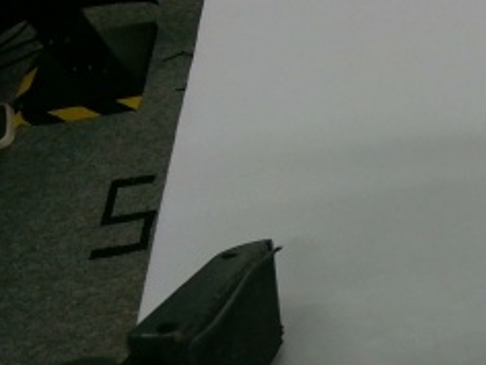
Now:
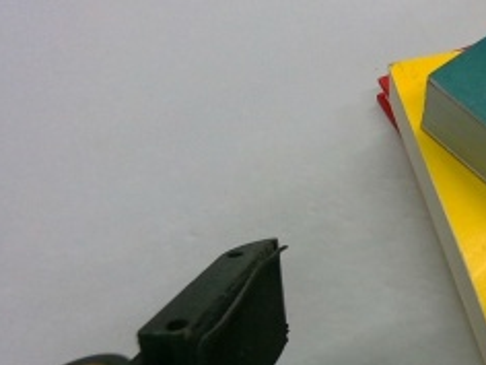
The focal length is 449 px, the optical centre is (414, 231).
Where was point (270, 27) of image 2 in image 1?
out of view
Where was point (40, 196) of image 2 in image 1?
[402, 214]
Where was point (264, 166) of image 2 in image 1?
out of view
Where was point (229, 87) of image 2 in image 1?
out of view
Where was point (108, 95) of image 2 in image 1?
[475, 97]
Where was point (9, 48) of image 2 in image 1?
[359, 21]
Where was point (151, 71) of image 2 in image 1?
out of view
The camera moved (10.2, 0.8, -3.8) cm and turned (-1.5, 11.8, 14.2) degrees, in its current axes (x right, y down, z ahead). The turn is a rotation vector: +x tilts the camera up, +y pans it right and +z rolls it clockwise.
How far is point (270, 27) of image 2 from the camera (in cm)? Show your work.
Same point in image 1: out of view, so can't triangulate
Estimated depth ≈ 19.8 cm
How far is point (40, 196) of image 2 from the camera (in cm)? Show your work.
Same point in image 1: (402, 214)
Lens distortion: small
Corrected for the turn = (402, 214) rotated by (1.5, -11.8, -14.2) degrees = (303, 217)
Disparity in x = 303 - 40 = 263 px
Pixels from centre = 303 - 414 = -111 px
Depth = (focal length × move right - pixels from centre × move ahead) / disparity = (449 × 10.2 - (-111) × (-3.8)) / 263 = (4579.8 - 421.8) / 263 = 4158 / 263 = 15.8 cm
